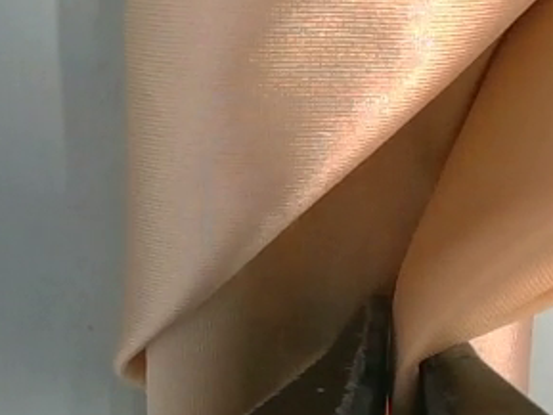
[request] Point (138,358) — depth? No need to be exact. Reply in plain English.
[reply] 13 cm from the camera.
[request] Find the distance between point (538,171) and the camera. No need to be exact. Reply in plain English.
[reply] Looks like 12 cm.
[request] What's the range from the camera to point (293,155)? No need to be exact. Reply in plain English.
[reply] Point (293,155) sits about 12 cm away.
[request] depth of point (73,12)
No need to be exact. Reply in plain English.
[reply] I'd estimate 12 cm.
[request] i need the depth for point (163,194)
No need to be exact. Reply in plain English.
[reply] It's roughly 12 cm from the lens.
